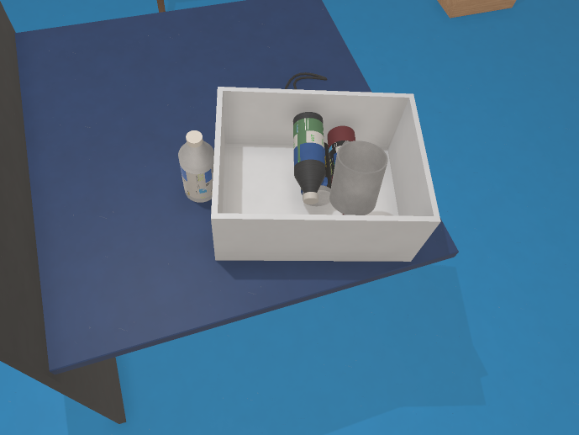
The camera is separated from the bottle at x=197, y=167 by 91.0cm.
The camera is separated from the spot at pixel x=390, y=109 by 101.6cm.
The camera is separated from the spot at pixel x=240, y=116 by 101.7cm.
The camera is separated from the mug at x=355, y=184 by 83.5cm.
The camera is separated from the spot at pixel x=392, y=141 by 109.7cm.
